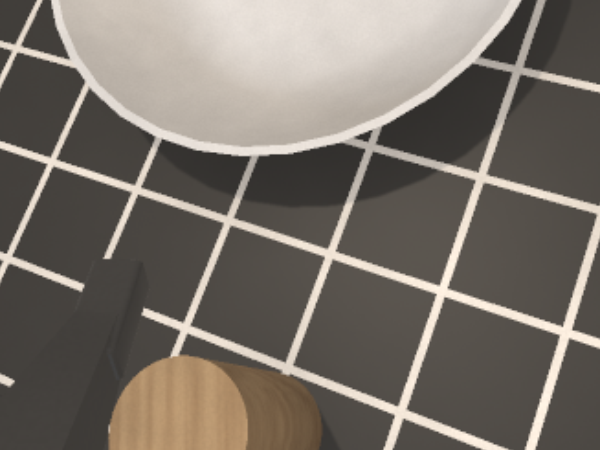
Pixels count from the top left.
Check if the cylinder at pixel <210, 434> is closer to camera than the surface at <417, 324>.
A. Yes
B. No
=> A.
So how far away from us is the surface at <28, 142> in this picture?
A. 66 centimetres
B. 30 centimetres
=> B.
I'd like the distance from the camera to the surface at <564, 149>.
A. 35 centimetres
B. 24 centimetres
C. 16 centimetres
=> B.
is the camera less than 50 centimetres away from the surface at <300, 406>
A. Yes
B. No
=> A.
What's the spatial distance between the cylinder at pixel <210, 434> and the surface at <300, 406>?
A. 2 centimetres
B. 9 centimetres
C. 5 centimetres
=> C.
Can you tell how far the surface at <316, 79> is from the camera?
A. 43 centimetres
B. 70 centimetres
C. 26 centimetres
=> C.
